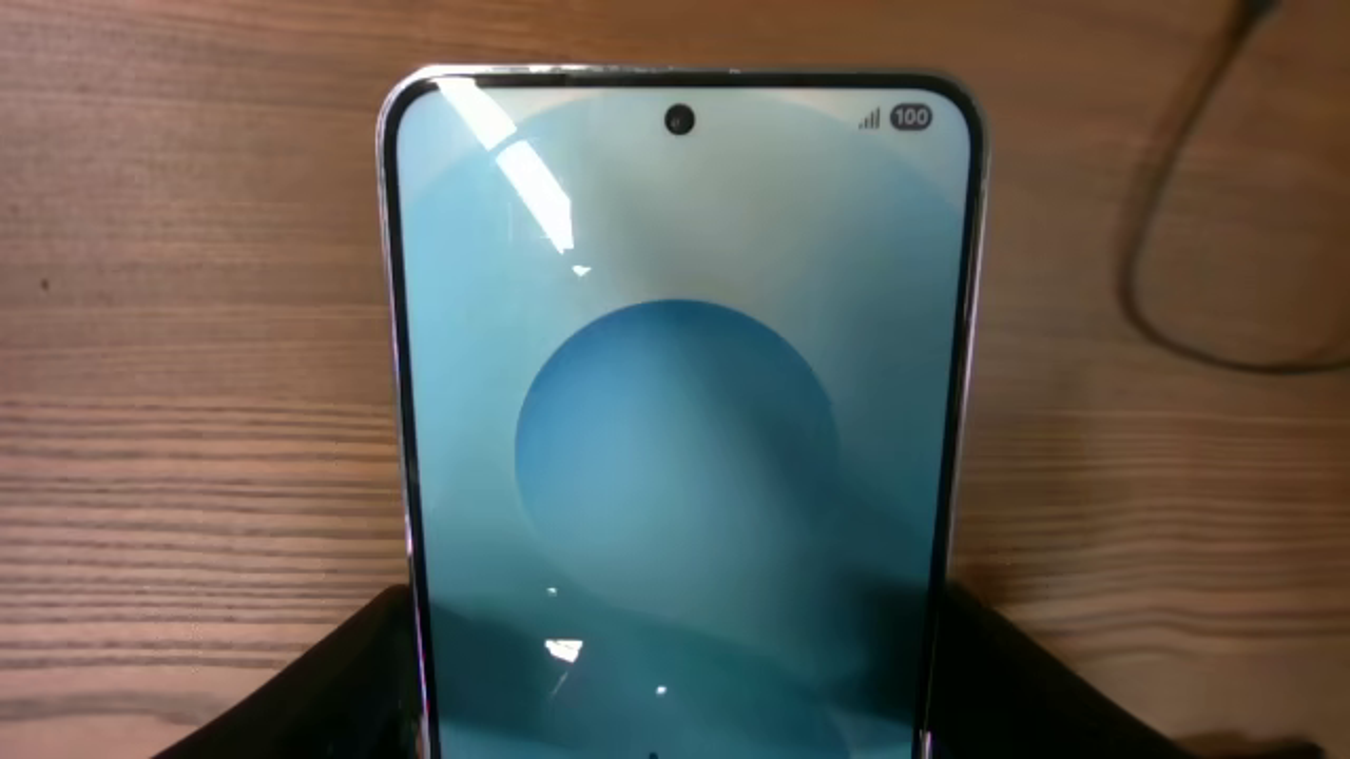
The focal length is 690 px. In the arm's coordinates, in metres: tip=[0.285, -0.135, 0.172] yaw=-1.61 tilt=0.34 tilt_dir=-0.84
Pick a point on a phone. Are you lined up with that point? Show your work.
Phone: pixel (682, 239)
Spot straight below the gripper: (669, 622)
Offset right in the picture ~ 0.001 m
Offset up in the picture ~ 0.053 m
Picture right, in the arm's axes = (cos(yaw), sin(yaw)) = (cos(-1.61), sin(-1.61)) = (-0.039, -0.999)
Picture up, in the arm's axes = (-sin(yaw), cos(yaw)) = (0.999, -0.039)
Move = offset right * picture right + offset up * picture up = 0.001 * (-0.039, -0.999) + 0.053 * (0.999, -0.039) = (0.053, -0.003) m
New position = tip + move = (0.285, -0.135) + (0.053, -0.003) = (0.338, -0.138) m
Distance to move = sqrt(0.053**2 + (-0.003)**2) = 0.053 m
Lined up (within 0.02 m)? 0.053 >= 0.02, so no
